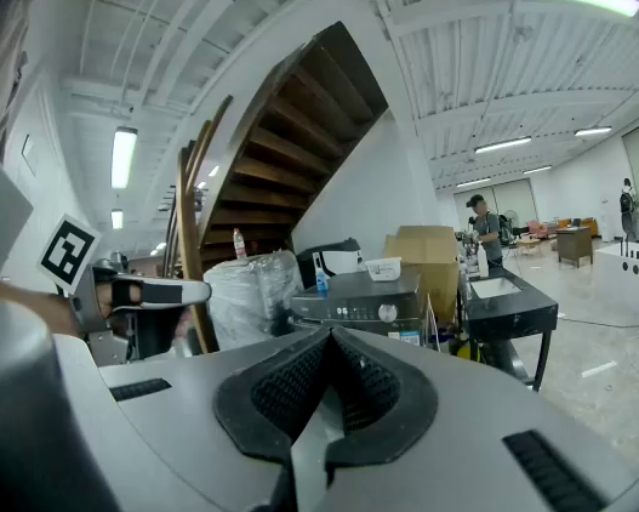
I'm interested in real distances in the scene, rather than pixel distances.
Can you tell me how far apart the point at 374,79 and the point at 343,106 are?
15.94 inches

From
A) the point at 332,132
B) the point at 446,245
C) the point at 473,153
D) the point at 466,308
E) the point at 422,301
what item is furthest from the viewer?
the point at 473,153

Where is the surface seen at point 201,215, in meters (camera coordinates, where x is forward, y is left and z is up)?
(1.533, 1.104, 0.361)

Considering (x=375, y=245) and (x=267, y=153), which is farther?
(x=375, y=245)

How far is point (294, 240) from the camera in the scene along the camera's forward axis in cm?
261.3

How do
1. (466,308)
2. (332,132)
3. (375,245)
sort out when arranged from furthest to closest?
(375,245), (332,132), (466,308)

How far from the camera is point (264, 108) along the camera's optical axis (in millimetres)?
977

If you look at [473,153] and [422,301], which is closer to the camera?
[422,301]

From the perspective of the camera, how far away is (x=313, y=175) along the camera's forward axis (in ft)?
6.669

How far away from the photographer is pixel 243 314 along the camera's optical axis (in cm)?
113.9

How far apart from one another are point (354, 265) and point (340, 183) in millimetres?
1025

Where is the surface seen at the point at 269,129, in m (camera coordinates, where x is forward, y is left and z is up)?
(1.281, 0.422, 1.031)

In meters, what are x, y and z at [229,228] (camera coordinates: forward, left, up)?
(1.917, 0.999, 0.290)

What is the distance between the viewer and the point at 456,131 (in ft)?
7.410

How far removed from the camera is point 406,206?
1867mm

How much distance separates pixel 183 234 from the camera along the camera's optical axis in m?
1.536

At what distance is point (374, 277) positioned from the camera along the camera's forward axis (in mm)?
853

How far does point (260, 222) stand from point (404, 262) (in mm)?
1559

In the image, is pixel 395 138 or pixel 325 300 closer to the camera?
pixel 325 300

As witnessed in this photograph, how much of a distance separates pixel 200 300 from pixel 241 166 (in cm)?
144.7

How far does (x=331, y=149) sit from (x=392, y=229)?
1.111m

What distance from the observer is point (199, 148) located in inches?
52.67

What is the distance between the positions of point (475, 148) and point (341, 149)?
271.3cm
